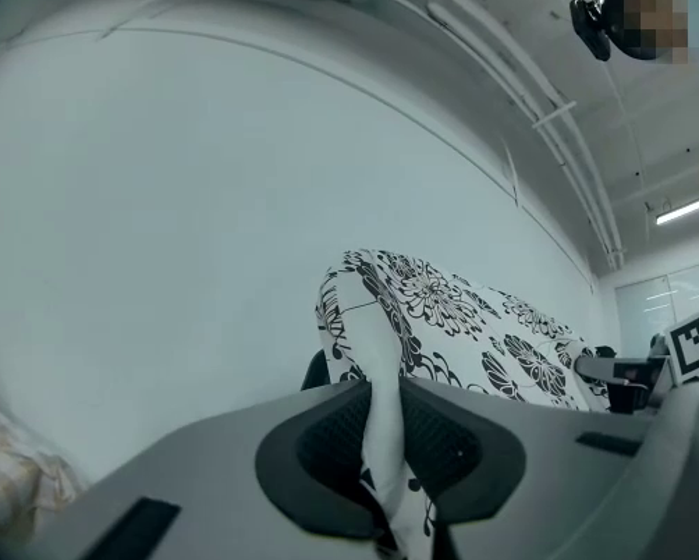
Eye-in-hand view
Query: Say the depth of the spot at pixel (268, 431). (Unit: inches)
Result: 2.4
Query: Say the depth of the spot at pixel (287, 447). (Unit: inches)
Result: 2.1
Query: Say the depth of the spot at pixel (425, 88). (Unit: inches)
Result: 25.3
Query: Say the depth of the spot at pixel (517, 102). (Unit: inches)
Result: 36.8
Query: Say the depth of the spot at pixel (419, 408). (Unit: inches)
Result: 3.1
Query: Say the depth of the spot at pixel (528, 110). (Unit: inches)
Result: 38.9
